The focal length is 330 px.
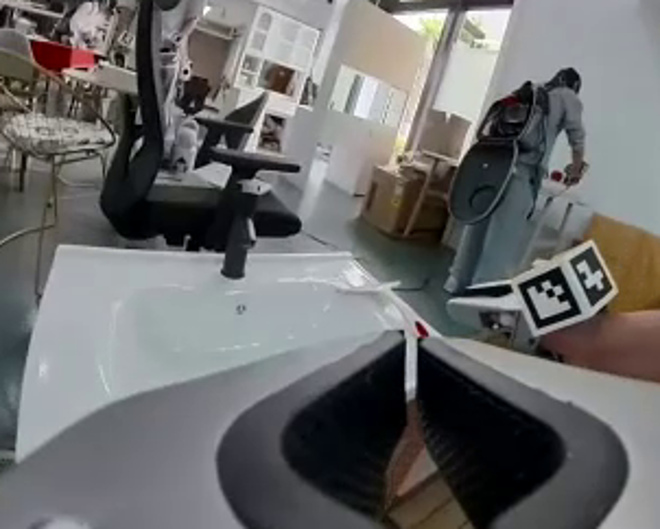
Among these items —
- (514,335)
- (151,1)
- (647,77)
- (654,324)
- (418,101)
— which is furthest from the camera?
(418,101)

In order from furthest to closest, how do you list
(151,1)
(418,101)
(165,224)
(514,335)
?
(418,101)
(165,224)
(151,1)
(514,335)

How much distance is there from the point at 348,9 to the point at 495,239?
2522mm

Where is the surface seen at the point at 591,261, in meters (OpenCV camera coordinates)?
(0.258, 0.010, 0.270)

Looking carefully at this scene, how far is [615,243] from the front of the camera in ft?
5.585

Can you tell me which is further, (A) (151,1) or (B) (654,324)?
(A) (151,1)

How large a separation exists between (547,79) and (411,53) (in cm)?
150.9

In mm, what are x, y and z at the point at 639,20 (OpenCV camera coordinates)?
(2152, -1635, 1237)

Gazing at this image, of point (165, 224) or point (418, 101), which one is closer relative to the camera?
point (165, 224)

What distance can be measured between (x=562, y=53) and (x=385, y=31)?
1.688 m

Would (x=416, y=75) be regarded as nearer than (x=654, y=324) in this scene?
No

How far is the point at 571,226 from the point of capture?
1.824m

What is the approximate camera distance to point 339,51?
2.619 meters

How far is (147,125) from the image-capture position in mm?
764

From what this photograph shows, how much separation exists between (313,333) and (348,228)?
2.054 meters

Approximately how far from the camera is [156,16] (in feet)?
2.150

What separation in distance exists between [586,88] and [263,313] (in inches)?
103.10

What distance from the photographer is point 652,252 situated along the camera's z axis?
1.512 meters

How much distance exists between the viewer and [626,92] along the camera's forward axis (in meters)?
1.474

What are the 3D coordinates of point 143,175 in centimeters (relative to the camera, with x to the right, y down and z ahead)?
(-49.2, -20.5, 81.6)

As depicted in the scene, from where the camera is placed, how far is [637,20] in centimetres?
125.1

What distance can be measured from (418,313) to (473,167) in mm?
822

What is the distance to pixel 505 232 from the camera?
1558 mm
